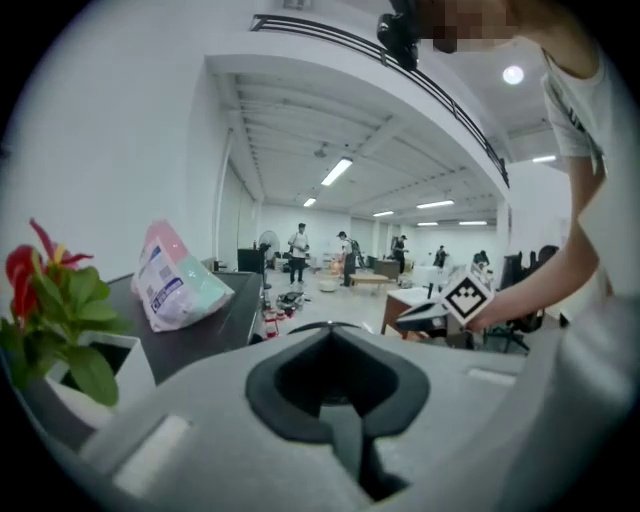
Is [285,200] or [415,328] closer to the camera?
[415,328]

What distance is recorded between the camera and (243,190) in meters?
3.384

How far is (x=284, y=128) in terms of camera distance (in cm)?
179.1

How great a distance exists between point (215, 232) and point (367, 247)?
451.5 centimetres

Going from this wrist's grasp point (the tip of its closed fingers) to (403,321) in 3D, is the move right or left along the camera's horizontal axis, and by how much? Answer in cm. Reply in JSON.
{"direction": "right", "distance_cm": 15.4}

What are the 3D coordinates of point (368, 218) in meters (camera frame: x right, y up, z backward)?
(1.537, 1.243, -5.141)

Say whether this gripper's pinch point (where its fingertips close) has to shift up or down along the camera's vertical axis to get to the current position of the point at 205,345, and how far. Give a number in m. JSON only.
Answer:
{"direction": "down", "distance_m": 0.072}

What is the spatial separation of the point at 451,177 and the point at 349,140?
2175 millimetres

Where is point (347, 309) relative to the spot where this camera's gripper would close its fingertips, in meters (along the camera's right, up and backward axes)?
(0.407, -0.981, -2.555)

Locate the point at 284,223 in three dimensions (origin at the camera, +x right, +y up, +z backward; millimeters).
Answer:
(-1422, 1059, -5132)

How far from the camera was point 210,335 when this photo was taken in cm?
17.6

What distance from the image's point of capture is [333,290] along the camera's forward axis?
3.642m

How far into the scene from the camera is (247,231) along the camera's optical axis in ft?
13.959

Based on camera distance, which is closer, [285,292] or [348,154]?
[348,154]

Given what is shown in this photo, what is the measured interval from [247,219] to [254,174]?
1493 mm

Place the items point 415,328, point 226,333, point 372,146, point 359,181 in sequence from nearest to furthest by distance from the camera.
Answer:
point 226,333 → point 415,328 → point 372,146 → point 359,181

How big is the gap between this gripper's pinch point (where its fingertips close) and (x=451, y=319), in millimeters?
241

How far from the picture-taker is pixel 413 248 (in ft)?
16.540

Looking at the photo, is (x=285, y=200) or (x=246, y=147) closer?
(x=246, y=147)

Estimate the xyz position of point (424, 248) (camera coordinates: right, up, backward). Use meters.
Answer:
(3.603, 0.183, -4.889)

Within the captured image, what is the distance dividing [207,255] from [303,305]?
1.824 meters

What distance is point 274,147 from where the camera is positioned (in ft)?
7.554

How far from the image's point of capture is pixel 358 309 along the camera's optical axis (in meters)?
2.699

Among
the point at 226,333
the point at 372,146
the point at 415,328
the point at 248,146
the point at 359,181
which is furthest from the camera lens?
the point at 359,181

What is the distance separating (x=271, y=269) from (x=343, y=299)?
10.976 ft

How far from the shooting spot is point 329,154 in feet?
8.161

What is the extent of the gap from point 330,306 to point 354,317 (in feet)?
1.820
